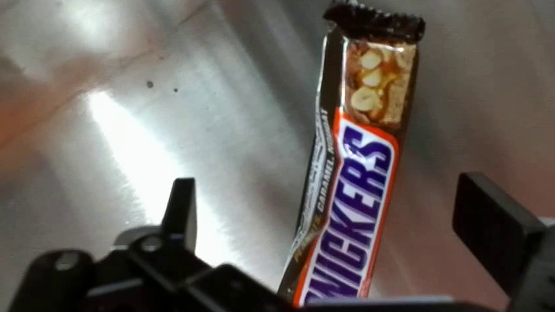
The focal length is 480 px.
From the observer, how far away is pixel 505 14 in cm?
16.5

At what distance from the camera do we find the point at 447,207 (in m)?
0.185

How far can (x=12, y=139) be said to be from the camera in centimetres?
19.4

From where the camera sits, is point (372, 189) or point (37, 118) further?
point (37, 118)

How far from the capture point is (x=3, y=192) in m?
0.201

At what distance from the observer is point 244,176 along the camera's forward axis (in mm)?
190

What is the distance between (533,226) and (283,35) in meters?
0.100

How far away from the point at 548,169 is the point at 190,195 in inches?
4.92

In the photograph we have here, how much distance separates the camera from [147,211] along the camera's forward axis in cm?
19.7

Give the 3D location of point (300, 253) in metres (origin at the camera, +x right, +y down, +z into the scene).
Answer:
(0.008, 0.036, 0.179)

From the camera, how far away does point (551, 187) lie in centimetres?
17.8

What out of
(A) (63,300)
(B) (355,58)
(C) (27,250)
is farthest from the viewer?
(C) (27,250)

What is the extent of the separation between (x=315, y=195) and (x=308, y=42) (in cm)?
5.6

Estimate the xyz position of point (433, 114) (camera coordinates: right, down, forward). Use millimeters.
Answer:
(55, -15, 177)

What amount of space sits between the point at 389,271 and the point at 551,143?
0.073 meters

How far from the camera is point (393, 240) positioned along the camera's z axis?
19.0cm

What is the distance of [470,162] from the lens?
0.179m

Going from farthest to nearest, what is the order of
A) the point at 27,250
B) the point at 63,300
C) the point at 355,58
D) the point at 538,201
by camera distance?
the point at 27,250 > the point at 538,201 > the point at 355,58 > the point at 63,300

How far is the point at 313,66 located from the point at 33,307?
0.403 ft

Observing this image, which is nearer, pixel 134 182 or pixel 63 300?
pixel 63 300

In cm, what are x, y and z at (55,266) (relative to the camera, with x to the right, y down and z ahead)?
(-4.9, 2.5, 10.4)

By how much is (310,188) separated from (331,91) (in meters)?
0.041
